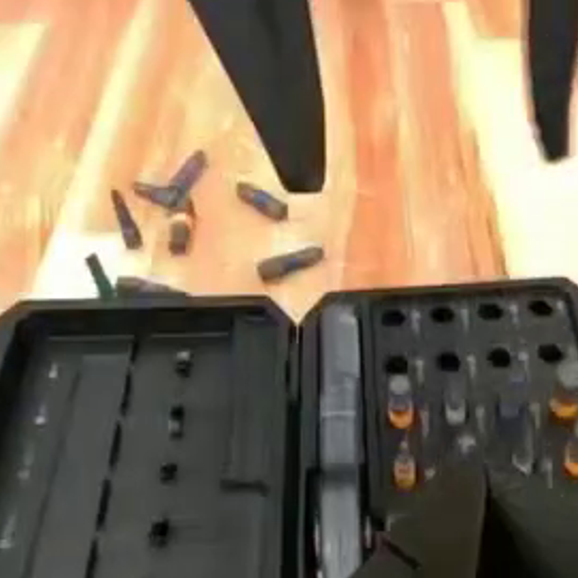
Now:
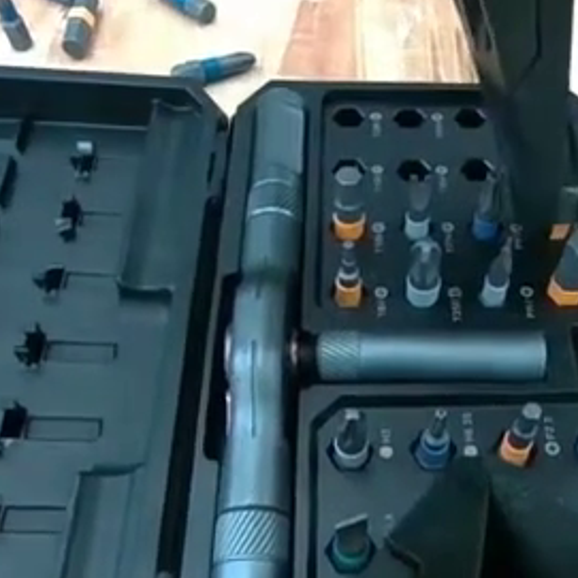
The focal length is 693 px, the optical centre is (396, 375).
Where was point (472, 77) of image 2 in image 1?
[498, 265]
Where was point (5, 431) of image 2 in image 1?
out of view
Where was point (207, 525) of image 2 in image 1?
out of view
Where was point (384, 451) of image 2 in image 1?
out of view
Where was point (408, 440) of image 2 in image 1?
out of view
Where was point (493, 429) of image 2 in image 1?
out of view
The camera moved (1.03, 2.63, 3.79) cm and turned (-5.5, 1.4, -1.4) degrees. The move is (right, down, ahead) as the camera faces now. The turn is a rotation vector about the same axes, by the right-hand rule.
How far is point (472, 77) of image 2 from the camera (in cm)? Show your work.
In image 1: (498, 265)
Lens distortion: small
Corrected for the turn = (498, 265) rotated by (5.5, -1.4, 1.4) degrees = (486, 198)
Disparity in y = 198 - 77 = 121 px
Pixels from centre = 198 - 375 = -177 px
Depth = (focal length × move down - pixels from centre × move ahead) / disparity = (693 × 2.63 - (-177) × 3.79) / 121 = (1822.59 - (-670.83)) / 121 = 2493.42 / 121 = 20.6 cm
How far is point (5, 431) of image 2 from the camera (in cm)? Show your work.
In image 1: out of view, so can't triangulate
Depth ≈ 13.6 cm
